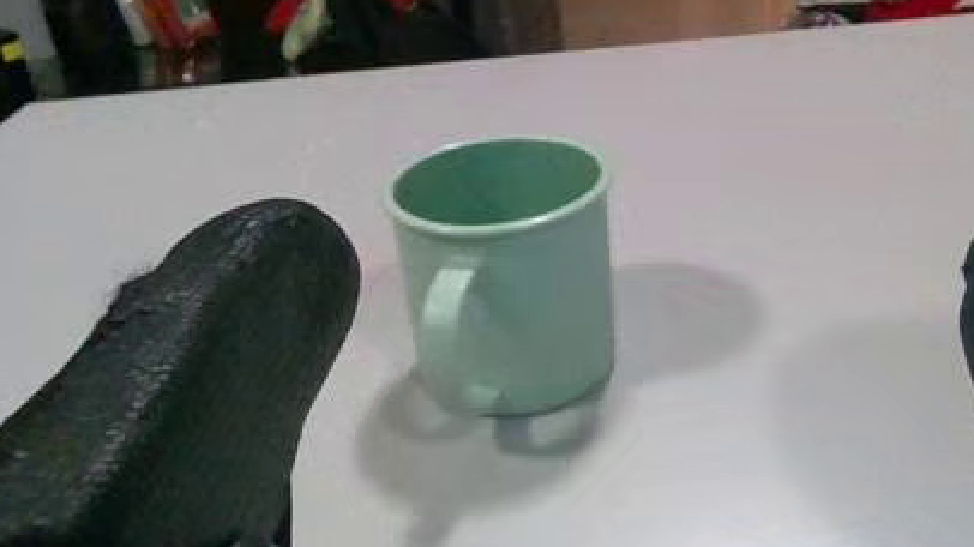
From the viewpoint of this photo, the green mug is 30.3 centimetres away.
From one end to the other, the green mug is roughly 10.0 centimetres.
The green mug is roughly 6.9 centimetres across.
